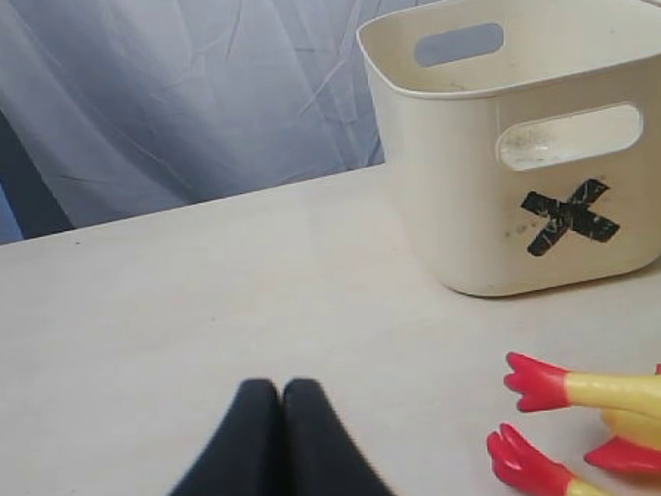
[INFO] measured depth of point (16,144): 923 mm
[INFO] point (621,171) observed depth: 434 mm
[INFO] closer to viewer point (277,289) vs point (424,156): point (424,156)
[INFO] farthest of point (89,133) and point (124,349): point (89,133)
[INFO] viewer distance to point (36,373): 491 mm
